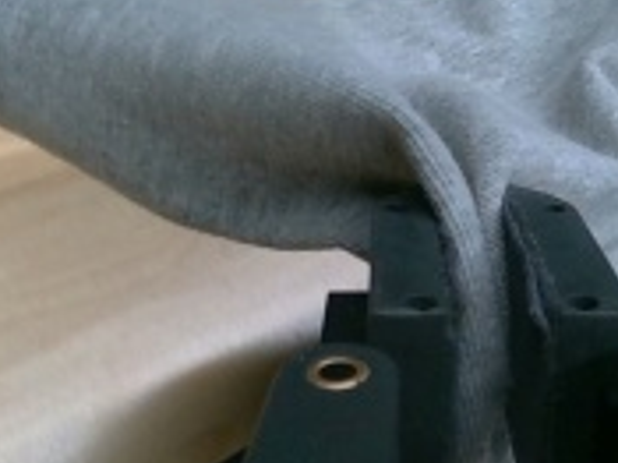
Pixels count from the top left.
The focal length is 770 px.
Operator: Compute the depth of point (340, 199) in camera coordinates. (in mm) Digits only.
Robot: 113
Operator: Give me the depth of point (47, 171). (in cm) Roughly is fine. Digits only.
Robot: 28
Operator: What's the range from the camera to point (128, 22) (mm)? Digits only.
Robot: 109
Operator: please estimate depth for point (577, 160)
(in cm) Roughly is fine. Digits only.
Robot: 12
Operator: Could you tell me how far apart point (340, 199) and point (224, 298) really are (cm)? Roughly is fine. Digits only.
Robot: 16
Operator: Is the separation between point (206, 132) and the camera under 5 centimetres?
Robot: No.
